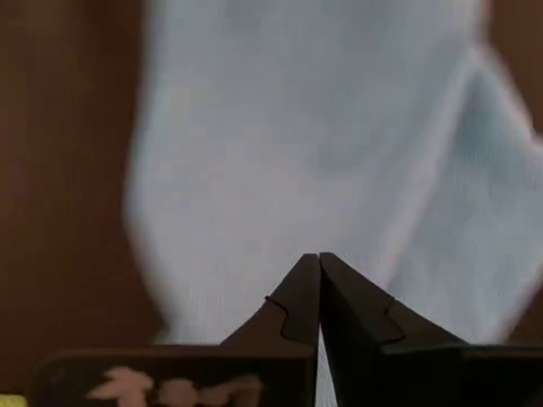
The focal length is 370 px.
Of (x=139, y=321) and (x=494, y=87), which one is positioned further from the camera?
(x=494, y=87)

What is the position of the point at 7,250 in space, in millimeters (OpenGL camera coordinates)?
(-135, -24, -188)

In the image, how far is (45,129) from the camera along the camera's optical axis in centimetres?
21.1

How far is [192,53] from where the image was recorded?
228 millimetres

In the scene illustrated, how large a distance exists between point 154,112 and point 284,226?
10.2 centimetres

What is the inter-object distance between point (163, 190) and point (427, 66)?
0.18 metres

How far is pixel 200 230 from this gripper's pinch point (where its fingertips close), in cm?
9.7

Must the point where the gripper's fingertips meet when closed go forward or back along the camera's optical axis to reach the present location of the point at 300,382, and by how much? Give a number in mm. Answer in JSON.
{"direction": "back", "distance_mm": 74}

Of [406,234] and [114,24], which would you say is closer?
[406,234]

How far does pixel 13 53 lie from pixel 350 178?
0.22m

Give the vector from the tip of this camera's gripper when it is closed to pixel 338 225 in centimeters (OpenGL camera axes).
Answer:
(2.2, 0.8, -8.3)

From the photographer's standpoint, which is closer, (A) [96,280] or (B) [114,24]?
(A) [96,280]

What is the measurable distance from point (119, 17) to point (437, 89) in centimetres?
20.6

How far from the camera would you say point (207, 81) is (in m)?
0.22

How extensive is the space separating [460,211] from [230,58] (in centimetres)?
16.3

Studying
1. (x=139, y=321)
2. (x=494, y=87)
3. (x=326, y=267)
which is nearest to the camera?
(x=326, y=267)

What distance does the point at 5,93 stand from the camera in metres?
0.22

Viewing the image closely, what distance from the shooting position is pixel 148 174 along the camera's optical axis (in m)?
0.20

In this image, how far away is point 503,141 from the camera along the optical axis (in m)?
0.21

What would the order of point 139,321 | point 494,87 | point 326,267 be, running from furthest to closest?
point 494,87 > point 139,321 > point 326,267

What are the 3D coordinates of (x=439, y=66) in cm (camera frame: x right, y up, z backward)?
(10.5, 8.6, -22.5)

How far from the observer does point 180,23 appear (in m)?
0.24

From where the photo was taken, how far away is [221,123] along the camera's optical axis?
0.21 meters

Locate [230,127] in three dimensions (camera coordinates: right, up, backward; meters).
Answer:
(-0.024, 0.044, -0.211)

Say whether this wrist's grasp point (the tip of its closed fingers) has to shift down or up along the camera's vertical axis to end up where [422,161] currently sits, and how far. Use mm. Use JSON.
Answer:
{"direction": "up", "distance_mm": 43}

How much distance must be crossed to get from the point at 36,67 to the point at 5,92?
0.077 feet

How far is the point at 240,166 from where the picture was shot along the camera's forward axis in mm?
203
